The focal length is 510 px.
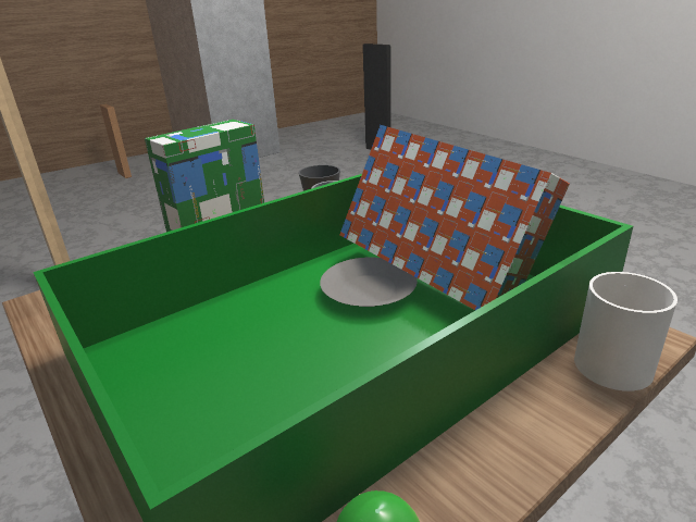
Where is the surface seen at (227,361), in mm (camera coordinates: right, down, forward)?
(-145, 122, 611)

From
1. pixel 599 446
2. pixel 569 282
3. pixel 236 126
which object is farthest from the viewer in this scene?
pixel 236 126

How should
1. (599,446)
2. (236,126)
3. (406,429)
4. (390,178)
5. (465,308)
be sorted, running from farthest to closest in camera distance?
(236,126) → (390,178) → (465,308) → (599,446) → (406,429)

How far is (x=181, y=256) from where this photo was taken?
0.69 meters

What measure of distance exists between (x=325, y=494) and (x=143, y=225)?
2511mm

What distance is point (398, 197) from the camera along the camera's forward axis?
2.415 ft

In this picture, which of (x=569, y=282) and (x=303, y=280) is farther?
(x=303, y=280)

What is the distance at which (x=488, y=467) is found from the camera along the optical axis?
464mm

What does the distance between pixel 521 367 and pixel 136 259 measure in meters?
0.49

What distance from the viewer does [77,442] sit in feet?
1.68

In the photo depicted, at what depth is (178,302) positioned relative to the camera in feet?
2.33

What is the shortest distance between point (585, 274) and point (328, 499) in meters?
0.38

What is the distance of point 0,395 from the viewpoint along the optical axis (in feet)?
5.04

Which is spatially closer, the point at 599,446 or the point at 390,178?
the point at 599,446

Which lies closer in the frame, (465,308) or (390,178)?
(465,308)

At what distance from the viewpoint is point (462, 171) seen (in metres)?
0.66

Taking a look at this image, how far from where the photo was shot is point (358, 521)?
35.3cm

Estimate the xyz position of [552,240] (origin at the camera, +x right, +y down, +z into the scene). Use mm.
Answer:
(288, -28, 710)

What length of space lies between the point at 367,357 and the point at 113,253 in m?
0.34

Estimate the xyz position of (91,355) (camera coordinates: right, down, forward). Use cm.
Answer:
(-32.2, 11.8, 63.5)

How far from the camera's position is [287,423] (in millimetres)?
361

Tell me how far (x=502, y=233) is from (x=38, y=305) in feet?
2.20

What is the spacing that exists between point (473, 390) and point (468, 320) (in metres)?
0.09
